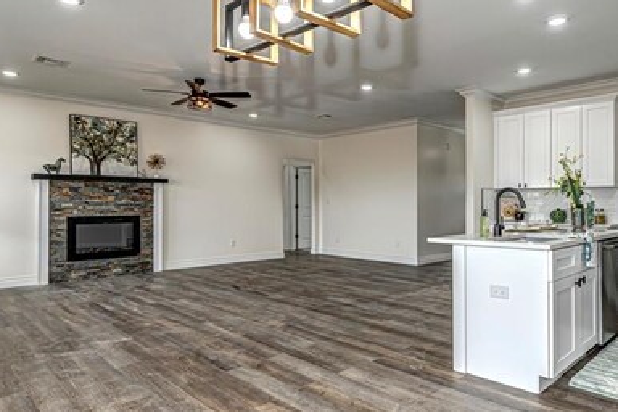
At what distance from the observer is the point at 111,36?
435 cm

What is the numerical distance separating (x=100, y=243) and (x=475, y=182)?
5.78 meters

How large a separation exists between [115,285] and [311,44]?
531 cm

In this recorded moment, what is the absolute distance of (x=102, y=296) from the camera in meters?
5.81

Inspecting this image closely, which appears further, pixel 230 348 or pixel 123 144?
pixel 123 144

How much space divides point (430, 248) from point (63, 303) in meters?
5.82

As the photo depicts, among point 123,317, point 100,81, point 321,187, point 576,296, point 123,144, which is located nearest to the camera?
point 576,296

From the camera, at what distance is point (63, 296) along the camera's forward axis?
19.4ft

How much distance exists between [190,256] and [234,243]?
2.85 ft

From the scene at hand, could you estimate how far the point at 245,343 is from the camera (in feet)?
12.2

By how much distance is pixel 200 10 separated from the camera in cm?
370

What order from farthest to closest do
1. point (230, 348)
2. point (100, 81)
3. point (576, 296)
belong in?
point (100, 81) → point (230, 348) → point (576, 296)

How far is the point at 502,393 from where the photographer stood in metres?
2.56

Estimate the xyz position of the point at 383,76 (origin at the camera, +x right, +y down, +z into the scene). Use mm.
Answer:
(952, -1602, 5232)

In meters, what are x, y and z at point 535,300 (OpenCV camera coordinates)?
(1.43, 0.59, 2.55)

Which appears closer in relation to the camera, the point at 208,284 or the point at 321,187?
the point at 208,284

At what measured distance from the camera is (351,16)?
2.04 metres

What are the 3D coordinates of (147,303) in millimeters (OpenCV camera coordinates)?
(-1813, 1122, 5365)

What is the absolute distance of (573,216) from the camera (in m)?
3.56

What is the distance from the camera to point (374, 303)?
16.3 ft

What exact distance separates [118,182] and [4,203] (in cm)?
142

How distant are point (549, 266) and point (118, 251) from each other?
21.9 ft
